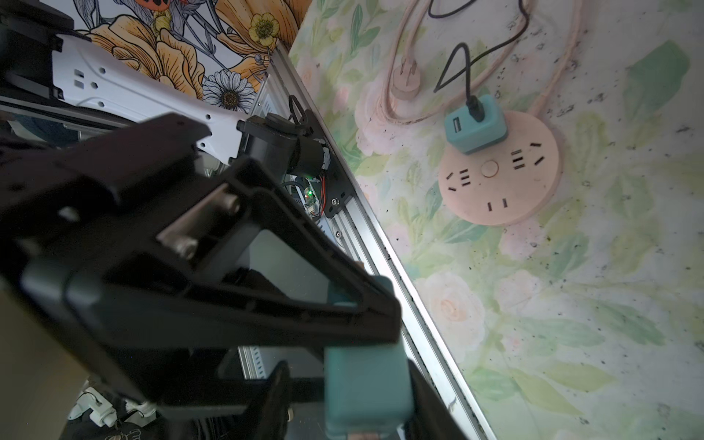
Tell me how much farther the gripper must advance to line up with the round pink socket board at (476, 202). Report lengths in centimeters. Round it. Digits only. 17
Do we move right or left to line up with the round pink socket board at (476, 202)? right
